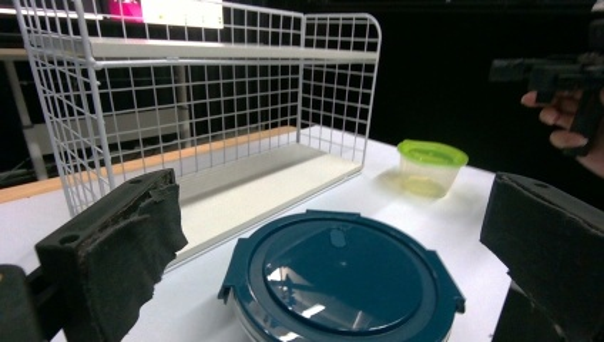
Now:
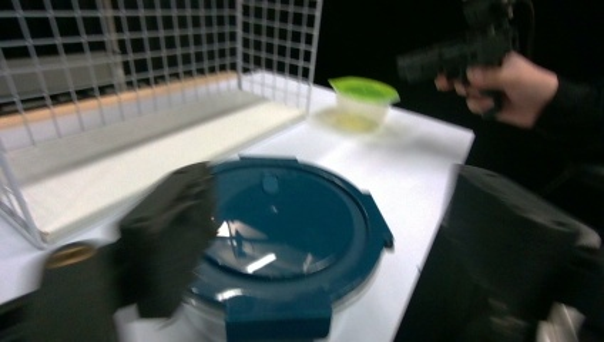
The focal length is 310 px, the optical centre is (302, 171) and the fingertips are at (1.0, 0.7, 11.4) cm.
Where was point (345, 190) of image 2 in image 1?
[413, 249]
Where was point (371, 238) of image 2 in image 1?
[441, 300]
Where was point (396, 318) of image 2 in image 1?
out of view
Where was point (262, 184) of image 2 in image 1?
[330, 237]
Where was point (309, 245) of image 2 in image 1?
[379, 302]
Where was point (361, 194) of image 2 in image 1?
[427, 253]
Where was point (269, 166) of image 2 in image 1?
[337, 220]
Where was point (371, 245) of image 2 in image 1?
[441, 308]
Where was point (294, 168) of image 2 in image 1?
[361, 224]
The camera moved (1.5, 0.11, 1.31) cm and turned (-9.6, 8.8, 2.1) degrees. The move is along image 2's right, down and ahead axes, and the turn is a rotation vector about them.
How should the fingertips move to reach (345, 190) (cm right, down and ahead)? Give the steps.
Same point in image 1: (413, 249)
Lens distortion: small
Corrected for the turn = (413, 249) rotated by (9.6, -8.8, -2.1) degrees = (361, 190)
Disparity in x = 361 - 345 = 16 px
Pixels from centre = 361 - 302 = 59 px
Depth = (focal length · move right - pixels from centre · move ahead) / disparity = (310 · 1.5 - 59 · 1.31) / 16 = (465 - 77.29) / 16 = 387.71 / 16 = 24.2 cm
Right of the camera = (x - centre x) · depth / focal length = (345 - 302) · 24.2 / 310 = 3.4 cm
Down from the camera = (y - centre y) · depth / focal length = (190 - 171) · 24.2 / 310 = 1.5 cm
Offset = (right, down, depth) - fingertips = (3.4, 1.5, 24.2) - (1.0, 0.7, 11.4) = (2.4, 0.8, 12.8) cm
Is that point where the fingertips would close? no
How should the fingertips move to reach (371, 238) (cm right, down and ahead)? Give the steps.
Same point in image 1: (441, 300)
Lens distortion: small, but the shift is too small to rely on once the turn is undone
Estimated depth ≈ 18.9 cm
Right of the camera = (x - centre x) · depth / focal length = (371 - 302) · 18.9 / 310 = 4.2 cm
Down from the camera = (y - centre y) · depth / focal length = (238 - 171) · 18.9 / 310 = 4.1 cm
Offset = (right, down, depth) - fingertips = (4.2, 4.1, 18.9) - (1.0, 0.7, 11.4) = (3.2, 3.4, 7.5) cm
Is that point where the fingertips would close? no
